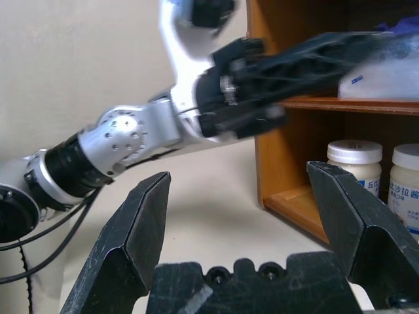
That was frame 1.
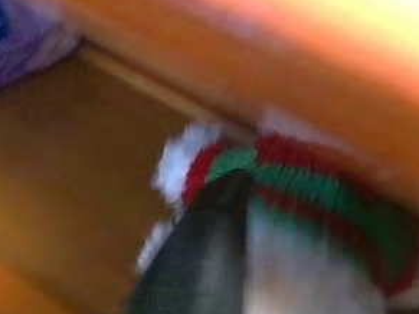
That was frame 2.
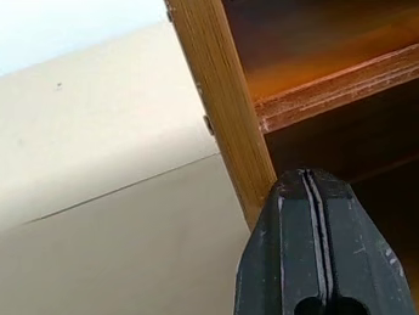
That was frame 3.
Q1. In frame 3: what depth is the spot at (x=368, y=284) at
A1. 6.6 cm.

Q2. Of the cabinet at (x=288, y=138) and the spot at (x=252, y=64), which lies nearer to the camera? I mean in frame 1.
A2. The spot at (x=252, y=64).

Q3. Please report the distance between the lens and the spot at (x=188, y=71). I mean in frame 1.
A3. 18.2 cm.

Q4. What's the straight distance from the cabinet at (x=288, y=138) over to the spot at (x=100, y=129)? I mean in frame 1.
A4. 25.3 cm.

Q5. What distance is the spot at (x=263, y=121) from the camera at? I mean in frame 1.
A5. 16.6 cm.

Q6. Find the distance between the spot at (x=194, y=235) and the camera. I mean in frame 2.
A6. 9.1 cm.

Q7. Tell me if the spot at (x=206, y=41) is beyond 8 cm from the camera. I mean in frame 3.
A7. Yes.

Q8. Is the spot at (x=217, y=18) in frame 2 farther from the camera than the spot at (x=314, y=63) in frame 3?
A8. No.

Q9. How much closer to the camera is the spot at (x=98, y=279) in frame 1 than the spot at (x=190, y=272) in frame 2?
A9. 2.1 cm.

